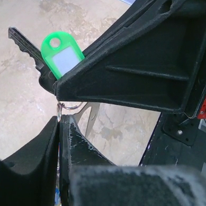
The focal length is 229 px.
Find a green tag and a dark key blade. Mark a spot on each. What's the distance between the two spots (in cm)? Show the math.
Green tag: pixel (62, 55), depth ≈ 14.0 cm
Dark key blade: pixel (25, 46), depth ≈ 13.8 cm
Offset in the image plane ≈ 2.3 cm
Depth offset = 14.0 - 13.8 = 0.2 cm
Straight-line distance = √(offset in the image plane² + depth offset²) = √(2.3² + 0.2²) = 2.3 cm
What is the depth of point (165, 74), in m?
0.138
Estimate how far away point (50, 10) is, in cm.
65.0
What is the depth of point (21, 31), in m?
0.598
